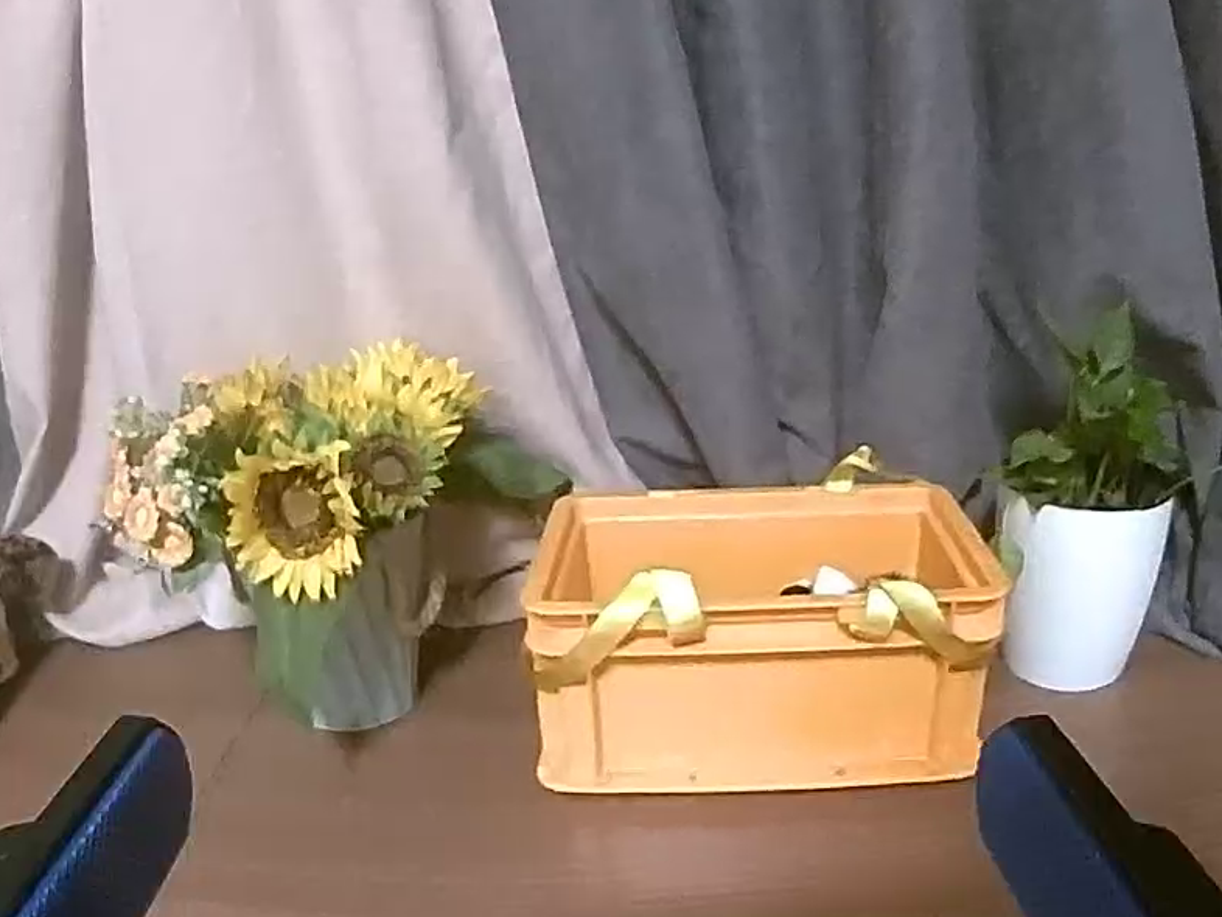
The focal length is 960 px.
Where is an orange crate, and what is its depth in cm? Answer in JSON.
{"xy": [757, 638], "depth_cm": 53.7}
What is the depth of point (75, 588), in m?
0.811
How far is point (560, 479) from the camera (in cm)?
75.5
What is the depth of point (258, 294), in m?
0.705
